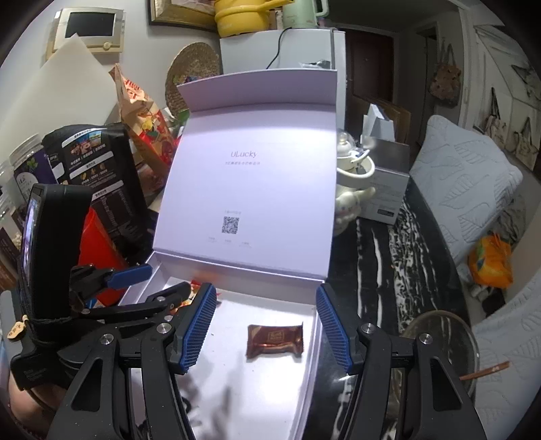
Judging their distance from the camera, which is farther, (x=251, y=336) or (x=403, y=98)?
(x=403, y=98)

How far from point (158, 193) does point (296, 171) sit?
25.2 centimetres

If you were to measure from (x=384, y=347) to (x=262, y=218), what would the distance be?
18.2 cm

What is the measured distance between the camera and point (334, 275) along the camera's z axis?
277 mm

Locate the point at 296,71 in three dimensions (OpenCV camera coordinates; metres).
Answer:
(0.037, -0.195, 0.199)

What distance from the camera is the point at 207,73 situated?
0.469 m

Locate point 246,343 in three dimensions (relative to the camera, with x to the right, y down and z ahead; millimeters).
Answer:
(-22, 127, 212)

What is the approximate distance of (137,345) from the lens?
0.214 ft

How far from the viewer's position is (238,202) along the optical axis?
23.6 centimetres

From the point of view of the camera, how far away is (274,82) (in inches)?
8.65

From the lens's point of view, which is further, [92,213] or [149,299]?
[92,213]

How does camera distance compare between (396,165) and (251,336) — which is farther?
(396,165)

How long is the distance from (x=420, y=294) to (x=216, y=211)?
304mm

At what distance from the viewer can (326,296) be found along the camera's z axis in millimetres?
101

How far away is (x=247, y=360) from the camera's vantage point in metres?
0.197

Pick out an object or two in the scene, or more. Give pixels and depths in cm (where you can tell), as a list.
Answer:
- grey carton (389, 183): 29.4 cm
- glass bowl (443, 335)
- white teapot (355, 169): 23.6 cm

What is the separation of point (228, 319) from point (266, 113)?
0.270 m

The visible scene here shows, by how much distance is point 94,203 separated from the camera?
243 mm
